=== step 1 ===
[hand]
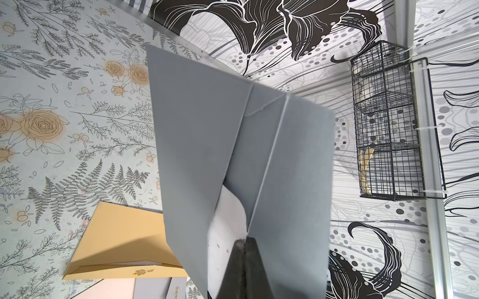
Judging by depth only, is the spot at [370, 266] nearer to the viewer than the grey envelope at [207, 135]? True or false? false
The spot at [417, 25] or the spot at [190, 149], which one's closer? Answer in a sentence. Looking at the spot at [190, 149] and the spot at [417, 25], what sits nearer the lens is the spot at [190, 149].
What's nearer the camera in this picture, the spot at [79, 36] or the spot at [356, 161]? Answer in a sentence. Weighing the spot at [79, 36] against the spot at [356, 161] for camera distance, the nearer is the spot at [79, 36].
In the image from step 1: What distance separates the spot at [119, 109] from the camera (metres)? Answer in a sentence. Relative to the camera, the spot at [119, 109] sits at a depth of 0.320 m.
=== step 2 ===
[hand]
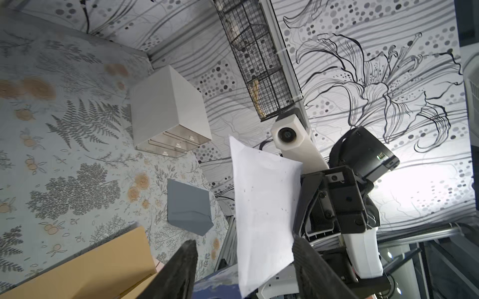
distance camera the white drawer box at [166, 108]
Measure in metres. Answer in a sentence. Judging by eye, the white drawer box at [166, 108] is 0.416 m from the camera.
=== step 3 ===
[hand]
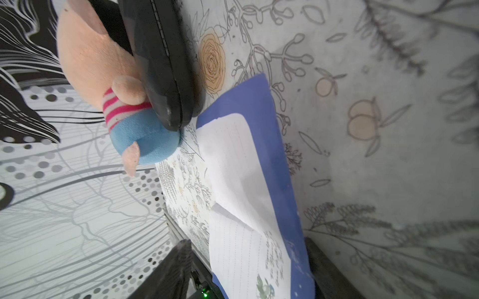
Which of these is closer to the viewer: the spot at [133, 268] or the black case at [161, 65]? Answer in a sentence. In the comparison between the spot at [133, 268] and the black case at [161, 65], the closer to the camera is the black case at [161, 65].
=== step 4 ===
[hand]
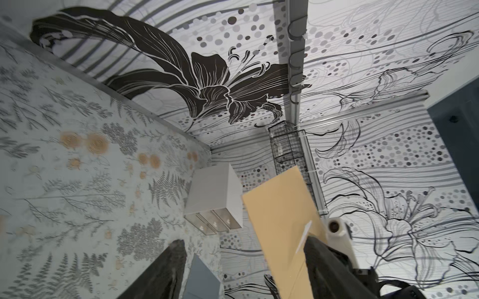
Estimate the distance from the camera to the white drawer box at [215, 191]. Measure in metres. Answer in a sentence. The photo places the white drawer box at [215, 191] at a depth of 0.546 m.
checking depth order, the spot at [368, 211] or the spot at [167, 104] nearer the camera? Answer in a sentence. Measured from the camera, the closer of the spot at [368, 211] and the spot at [167, 104] is the spot at [167, 104].
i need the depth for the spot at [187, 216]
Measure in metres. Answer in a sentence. The spot at [187, 216] is at a depth of 0.529 m.
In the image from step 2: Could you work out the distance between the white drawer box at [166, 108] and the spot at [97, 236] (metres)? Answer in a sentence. The estimated distance from the spot at [97, 236] to the white drawer box at [166, 108] is 0.276 m.
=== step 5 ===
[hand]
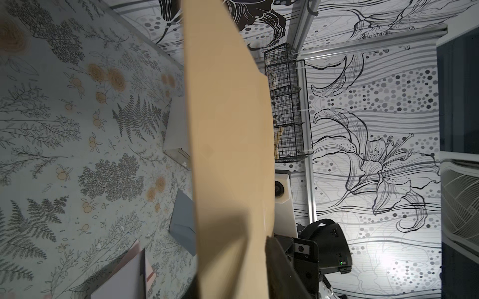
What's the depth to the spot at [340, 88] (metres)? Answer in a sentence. From where the picture was taken, the spot at [340, 88] is about 0.674 m away.
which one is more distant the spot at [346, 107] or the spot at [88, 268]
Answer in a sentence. Depth comparison of the spot at [346, 107] and the spot at [88, 268]: the farther is the spot at [346, 107].
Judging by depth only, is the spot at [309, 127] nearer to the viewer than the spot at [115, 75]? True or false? false
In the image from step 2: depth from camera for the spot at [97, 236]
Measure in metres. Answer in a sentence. From where the picture was taken, the spot at [97, 236] is about 0.303 m away.
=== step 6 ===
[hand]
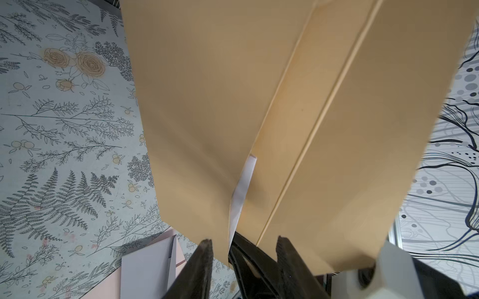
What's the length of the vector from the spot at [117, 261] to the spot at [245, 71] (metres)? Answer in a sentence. The direct distance between the spot at [117, 261] and the spot at [245, 71] works out to 0.398 m.
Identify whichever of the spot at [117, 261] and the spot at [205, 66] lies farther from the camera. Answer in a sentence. As for the spot at [117, 261] and the spot at [205, 66], the farther away is the spot at [117, 261].
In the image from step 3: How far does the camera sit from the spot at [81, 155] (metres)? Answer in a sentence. The camera is separated from the spot at [81, 155] by 0.384 m.
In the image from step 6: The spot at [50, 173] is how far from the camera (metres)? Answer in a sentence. The estimated depth of the spot at [50, 173] from the camera is 0.249 m.
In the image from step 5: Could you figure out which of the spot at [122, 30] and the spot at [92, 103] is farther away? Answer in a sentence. Depth comparison of the spot at [122, 30] and the spot at [92, 103]: the farther is the spot at [122, 30].
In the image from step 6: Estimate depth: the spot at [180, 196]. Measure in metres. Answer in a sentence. The spot at [180, 196] sits 0.156 m from the camera.
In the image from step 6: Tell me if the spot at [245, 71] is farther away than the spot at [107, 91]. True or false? false
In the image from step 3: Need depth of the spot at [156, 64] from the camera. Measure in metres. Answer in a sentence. The estimated depth of the spot at [156, 64] from the camera is 0.123 m.
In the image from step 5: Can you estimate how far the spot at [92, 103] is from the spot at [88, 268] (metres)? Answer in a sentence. The straight-line distance between the spot at [88, 268] and the spot at [92, 103] is 0.244 m.
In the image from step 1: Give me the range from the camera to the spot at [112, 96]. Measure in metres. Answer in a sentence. The z-distance from the camera to the spot at [112, 96] is 0.315 m.
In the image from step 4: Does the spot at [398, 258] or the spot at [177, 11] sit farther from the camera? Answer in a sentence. As for the spot at [398, 258] and the spot at [177, 11], the farther away is the spot at [398, 258].
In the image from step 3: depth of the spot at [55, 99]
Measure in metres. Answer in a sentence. The spot at [55, 99] has a depth from the camera of 0.357 m.
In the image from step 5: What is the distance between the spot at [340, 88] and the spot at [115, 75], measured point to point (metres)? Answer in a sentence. In the real scene, the spot at [340, 88] and the spot at [115, 75] are separated by 0.734 m, point to point.
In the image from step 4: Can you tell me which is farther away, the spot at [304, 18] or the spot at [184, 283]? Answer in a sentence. Between the spot at [304, 18] and the spot at [184, 283], the one lying at greater depth is the spot at [184, 283].
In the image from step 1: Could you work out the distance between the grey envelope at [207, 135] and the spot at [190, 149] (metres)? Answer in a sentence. Taking depth into account, the grey envelope at [207, 135] and the spot at [190, 149] are 0.025 m apart.
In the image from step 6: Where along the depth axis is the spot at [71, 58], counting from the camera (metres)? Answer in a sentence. Looking through the camera, the spot at [71, 58] is about 0.280 m away.
